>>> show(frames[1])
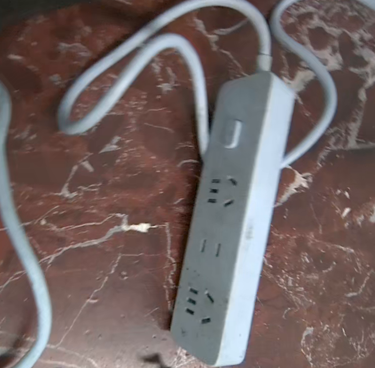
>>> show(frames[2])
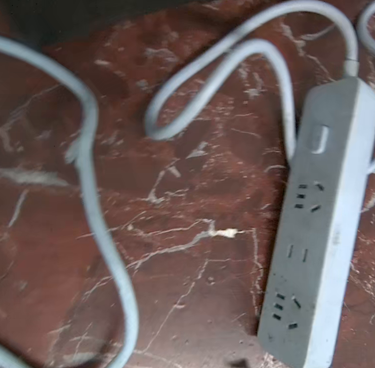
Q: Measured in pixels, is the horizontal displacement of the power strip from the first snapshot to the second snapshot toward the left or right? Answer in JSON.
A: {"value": "right"}
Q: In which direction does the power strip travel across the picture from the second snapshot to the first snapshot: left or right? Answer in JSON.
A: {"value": "left"}
